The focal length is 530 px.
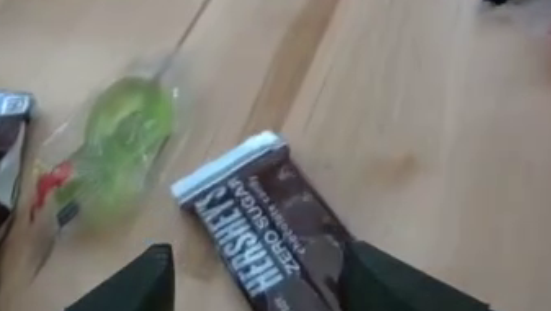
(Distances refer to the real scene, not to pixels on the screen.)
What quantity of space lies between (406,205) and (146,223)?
6.4cm

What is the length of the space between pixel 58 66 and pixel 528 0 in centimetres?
14.7

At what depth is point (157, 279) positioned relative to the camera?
85 mm

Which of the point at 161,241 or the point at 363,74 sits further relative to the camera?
the point at 363,74

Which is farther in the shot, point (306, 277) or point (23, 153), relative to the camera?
point (23, 153)

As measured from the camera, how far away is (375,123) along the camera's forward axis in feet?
0.477

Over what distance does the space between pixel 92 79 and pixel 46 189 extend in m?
0.044

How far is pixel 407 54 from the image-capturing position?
0.159m

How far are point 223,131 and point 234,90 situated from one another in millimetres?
16

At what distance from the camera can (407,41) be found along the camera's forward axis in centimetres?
16.2

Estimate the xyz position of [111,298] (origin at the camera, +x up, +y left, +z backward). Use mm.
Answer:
(-21, 25, -76)

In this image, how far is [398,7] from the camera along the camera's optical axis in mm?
171

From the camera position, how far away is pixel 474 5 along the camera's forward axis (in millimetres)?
167

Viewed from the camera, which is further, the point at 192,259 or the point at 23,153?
the point at 23,153

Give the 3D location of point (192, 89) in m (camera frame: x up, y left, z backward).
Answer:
(0.020, 0.026, -0.160)

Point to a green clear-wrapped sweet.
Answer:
[113,153]

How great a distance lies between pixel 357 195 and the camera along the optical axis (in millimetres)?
133

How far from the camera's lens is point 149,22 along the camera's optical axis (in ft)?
0.596
